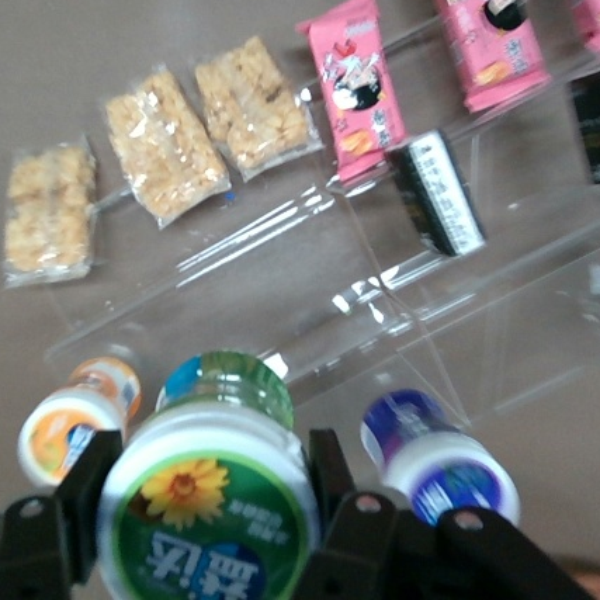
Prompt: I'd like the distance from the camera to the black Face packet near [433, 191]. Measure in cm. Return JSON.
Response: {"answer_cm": 31.3}

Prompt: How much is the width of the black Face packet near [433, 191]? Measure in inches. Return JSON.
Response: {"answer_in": 1.5}

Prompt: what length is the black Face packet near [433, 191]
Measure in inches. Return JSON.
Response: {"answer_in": 2.9}

